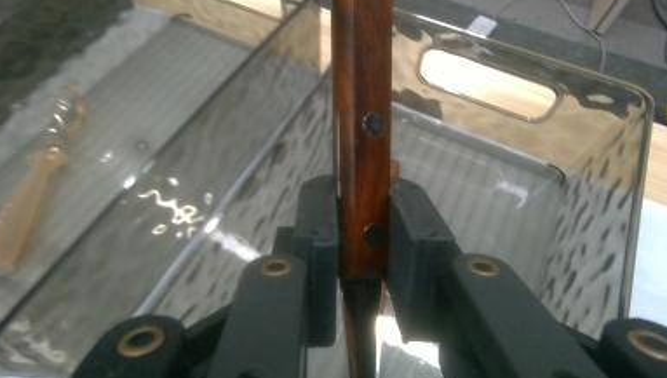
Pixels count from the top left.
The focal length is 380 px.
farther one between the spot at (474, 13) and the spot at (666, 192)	spot at (474, 13)
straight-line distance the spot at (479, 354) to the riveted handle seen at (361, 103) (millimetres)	53
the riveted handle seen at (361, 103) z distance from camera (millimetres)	83
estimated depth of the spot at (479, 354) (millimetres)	57
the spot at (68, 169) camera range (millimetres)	249
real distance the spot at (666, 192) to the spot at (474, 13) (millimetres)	1403
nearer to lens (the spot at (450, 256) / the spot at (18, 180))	spot at (450, 256)
